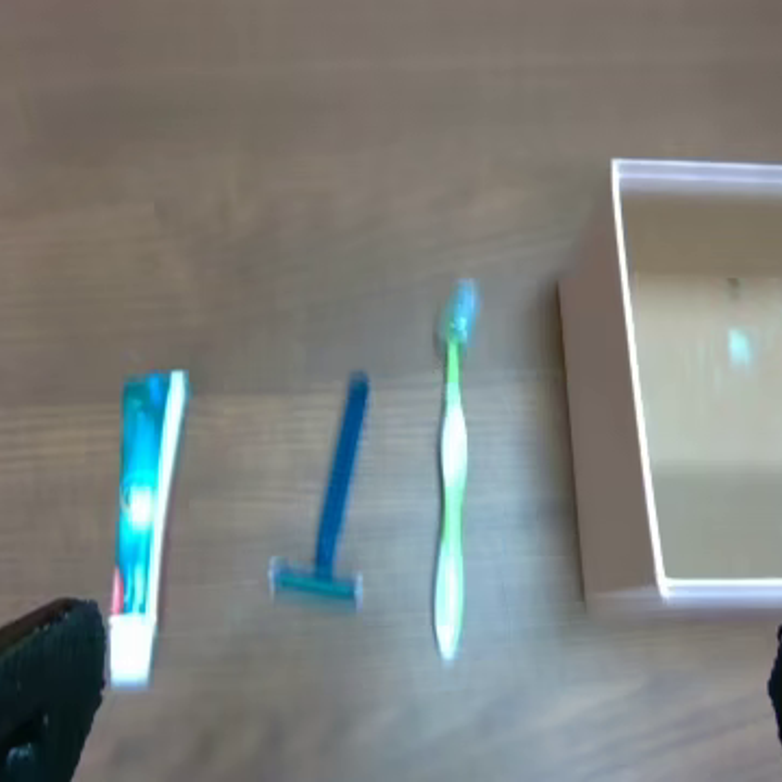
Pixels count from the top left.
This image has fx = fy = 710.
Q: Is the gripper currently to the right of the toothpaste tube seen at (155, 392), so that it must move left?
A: yes
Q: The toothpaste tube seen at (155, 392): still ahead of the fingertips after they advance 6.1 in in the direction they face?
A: yes
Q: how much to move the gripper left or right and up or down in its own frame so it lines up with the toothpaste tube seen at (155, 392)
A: left by 5.6 in, down by 3.4 in
